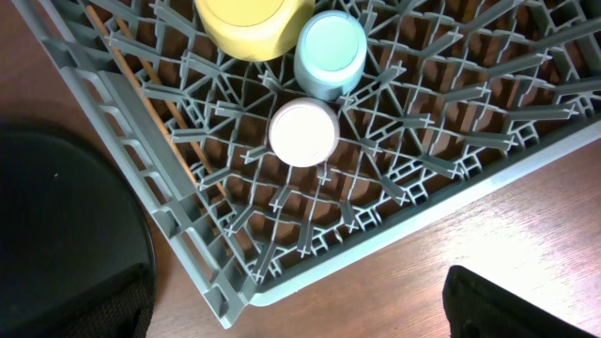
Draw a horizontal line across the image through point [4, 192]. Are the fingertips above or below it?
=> In the image, the fingertips are below point [4, 192].
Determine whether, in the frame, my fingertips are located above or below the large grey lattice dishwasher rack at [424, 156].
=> The fingertips appear below the large grey lattice dishwasher rack at [424, 156] in the frame.
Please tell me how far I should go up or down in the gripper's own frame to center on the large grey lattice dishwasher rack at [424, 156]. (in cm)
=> Go 6.3 centimeters down.
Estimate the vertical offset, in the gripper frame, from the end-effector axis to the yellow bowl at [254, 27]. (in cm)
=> It's 7.3 centimeters up in the gripper's frame.
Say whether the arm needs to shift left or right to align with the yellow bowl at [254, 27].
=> Confirmed: left.
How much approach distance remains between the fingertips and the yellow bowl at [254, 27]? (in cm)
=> I'd say 22.4 centimeters.
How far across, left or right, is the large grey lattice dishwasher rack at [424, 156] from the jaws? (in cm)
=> I'd say 14.6 centimeters to the right.
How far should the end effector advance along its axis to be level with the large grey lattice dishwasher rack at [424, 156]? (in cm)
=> 25.6 centimeters.
